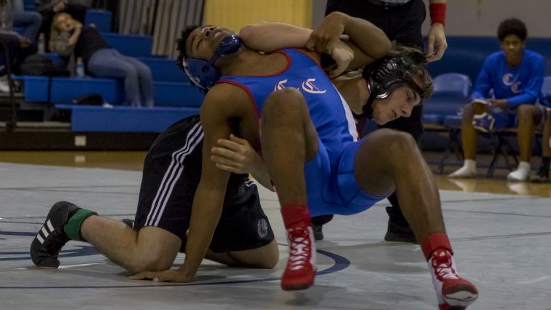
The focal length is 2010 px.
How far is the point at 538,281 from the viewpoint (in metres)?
5.70

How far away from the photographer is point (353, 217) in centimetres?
923

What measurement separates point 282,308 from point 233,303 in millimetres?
154

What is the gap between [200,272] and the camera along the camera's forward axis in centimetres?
587

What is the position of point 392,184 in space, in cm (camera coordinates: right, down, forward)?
(29, 7, 491)

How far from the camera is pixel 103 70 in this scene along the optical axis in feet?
67.4

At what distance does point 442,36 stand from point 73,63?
45.3ft

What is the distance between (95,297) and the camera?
15.8 feet

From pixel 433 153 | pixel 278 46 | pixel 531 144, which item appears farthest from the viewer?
pixel 433 153

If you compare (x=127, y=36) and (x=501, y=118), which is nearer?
(x=501, y=118)

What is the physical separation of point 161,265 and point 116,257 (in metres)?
0.19

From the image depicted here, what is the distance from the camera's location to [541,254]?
686cm

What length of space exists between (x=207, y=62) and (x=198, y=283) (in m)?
0.63

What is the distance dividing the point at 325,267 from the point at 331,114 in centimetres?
89

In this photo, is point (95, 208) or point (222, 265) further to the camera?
point (95, 208)

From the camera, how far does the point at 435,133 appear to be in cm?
2175

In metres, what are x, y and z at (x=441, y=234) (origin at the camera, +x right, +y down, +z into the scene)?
(0.37, 0.18, 4.46)

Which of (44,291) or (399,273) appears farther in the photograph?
(399,273)

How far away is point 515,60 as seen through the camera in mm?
15344

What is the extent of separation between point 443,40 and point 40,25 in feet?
47.2

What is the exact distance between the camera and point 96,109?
19734 mm

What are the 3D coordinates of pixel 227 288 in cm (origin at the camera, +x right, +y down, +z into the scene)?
(-12, 35, 523)

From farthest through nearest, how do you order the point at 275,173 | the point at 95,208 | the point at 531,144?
the point at 531,144
the point at 95,208
the point at 275,173
